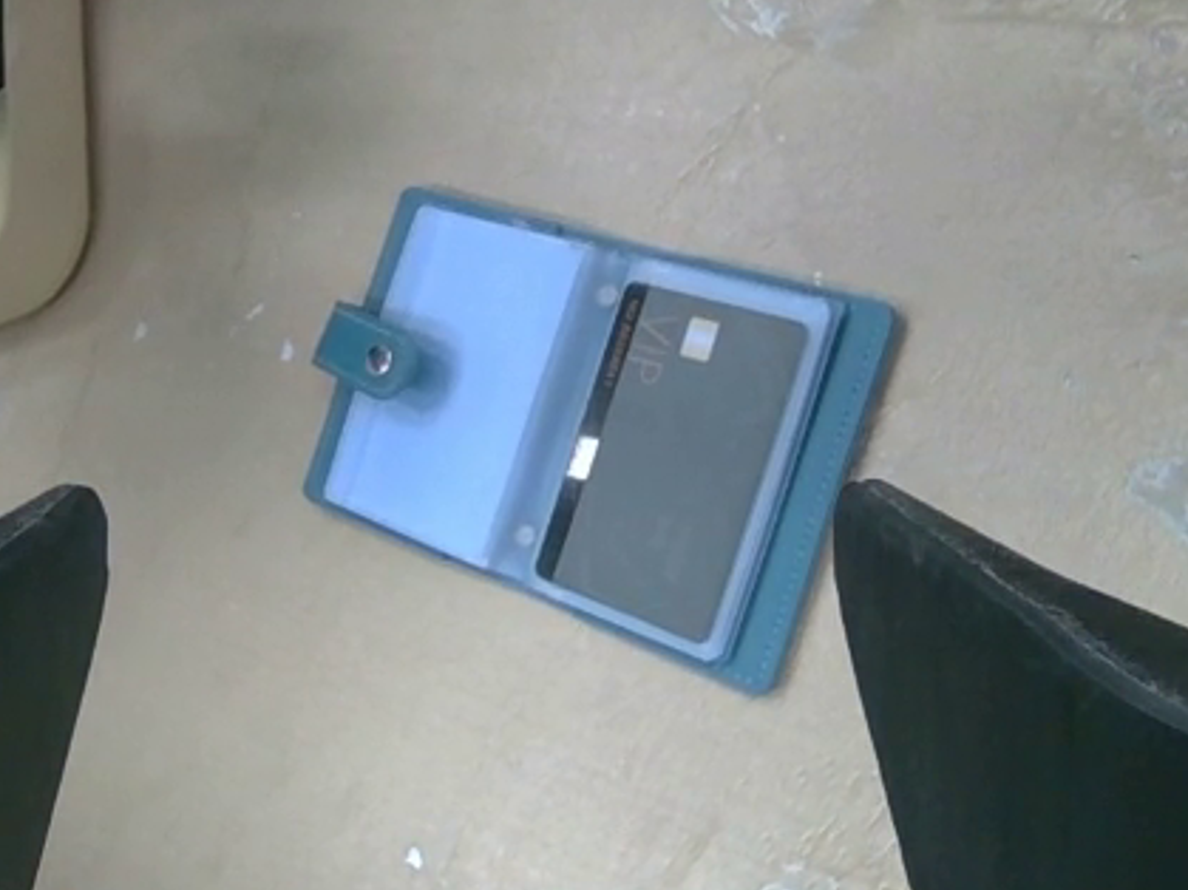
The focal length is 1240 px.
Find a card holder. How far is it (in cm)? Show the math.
Position in the image: (602, 401)
Opposite edges: (522, 588), (636, 247)
Apparent span = √((636 − 522)² + (588 − 247)²) = 360 px
True span ≈ 10.0 cm
Distance = focal length × true span / apparent span = 1240 × 10.0 / 360 = 34.4 cm
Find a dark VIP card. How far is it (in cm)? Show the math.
Position in the image: (701, 358)
Opposite edges: (621, 613), (722, 303)
Apparent span = √((722 − 621)² + (613 − 303)²) = 326 px
True span ≈ 8.6 cm
Distance = focal length × true span / apparent span = 1240 × 8.6 / 326 = 32.7 cm
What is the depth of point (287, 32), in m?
0.439
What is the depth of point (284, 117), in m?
0.433
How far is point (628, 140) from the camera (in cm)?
36.0
